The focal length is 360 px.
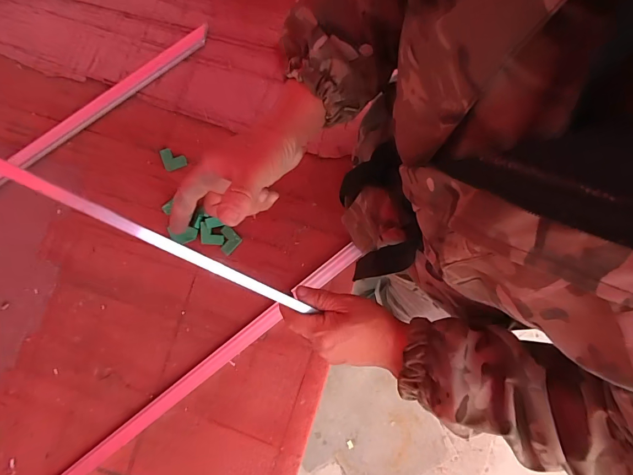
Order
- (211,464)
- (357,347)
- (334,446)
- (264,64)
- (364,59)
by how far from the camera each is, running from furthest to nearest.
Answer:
1. (334,446)
2. (264,64)
3. (211,464)
4. (357,347)
5. (364,59)

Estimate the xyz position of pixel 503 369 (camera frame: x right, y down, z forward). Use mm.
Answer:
(159, 113, 307)

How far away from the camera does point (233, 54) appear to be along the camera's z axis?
689 millimetres

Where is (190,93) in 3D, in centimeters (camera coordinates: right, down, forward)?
(-24.0, -27.5, 68.7)

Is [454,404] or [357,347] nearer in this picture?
[454,404]

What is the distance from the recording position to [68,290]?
0.658 meters

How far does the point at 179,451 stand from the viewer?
0.619 meters

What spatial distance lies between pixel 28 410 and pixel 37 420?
2.4 cm

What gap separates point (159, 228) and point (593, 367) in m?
0.640

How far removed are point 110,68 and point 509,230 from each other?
768 mm

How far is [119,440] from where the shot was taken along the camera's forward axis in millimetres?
620

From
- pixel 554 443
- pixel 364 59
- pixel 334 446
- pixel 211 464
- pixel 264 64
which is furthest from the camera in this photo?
pixel 334 446

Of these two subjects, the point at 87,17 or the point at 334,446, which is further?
the point at 334,446

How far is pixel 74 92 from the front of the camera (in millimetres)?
691

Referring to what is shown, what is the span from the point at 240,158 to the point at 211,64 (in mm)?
477

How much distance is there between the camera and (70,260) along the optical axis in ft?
2.169

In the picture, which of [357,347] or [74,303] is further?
[74,303]

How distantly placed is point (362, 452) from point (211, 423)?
35.40 inches

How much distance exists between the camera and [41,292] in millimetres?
659

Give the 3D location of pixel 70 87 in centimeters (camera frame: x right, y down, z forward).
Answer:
(-47.3, -28.8, 69.3)

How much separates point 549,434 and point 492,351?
7.2 centimetres

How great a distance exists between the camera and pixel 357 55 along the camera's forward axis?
331mm

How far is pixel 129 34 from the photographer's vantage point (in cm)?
70.5
